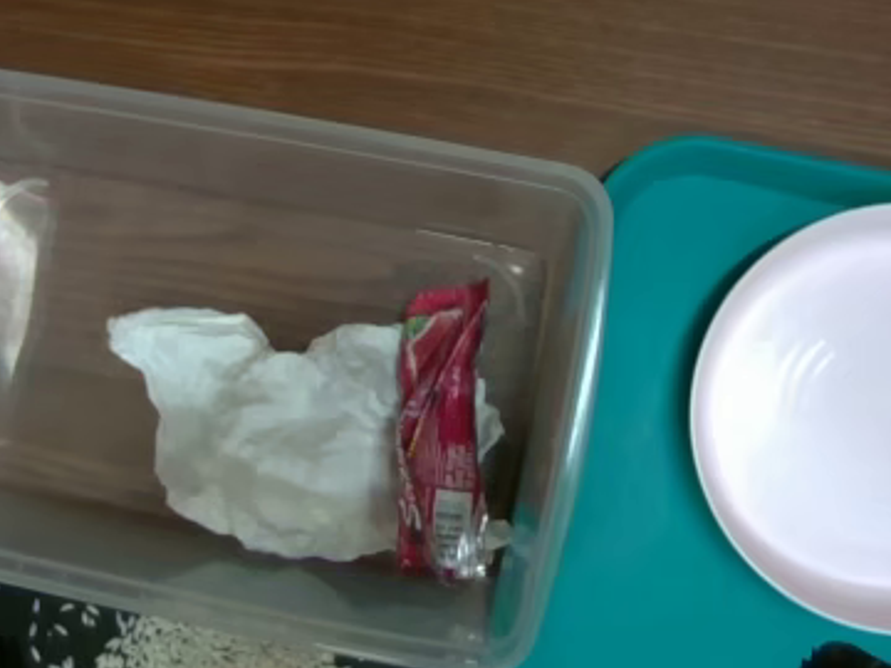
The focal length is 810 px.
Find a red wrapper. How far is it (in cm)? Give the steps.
Pixel: (441, 340)
Edge pixels: (441, 290), (441, 577)
Size in pixels = 577 - 290 = 287 px
Physical size ~ 12.8 cm
Depth = focal length * physical size / size in pixels = 810 * 12.8 / 287 = 36.1 cm
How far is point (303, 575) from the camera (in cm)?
34.7
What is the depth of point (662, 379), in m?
0.38
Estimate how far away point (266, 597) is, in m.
0.31
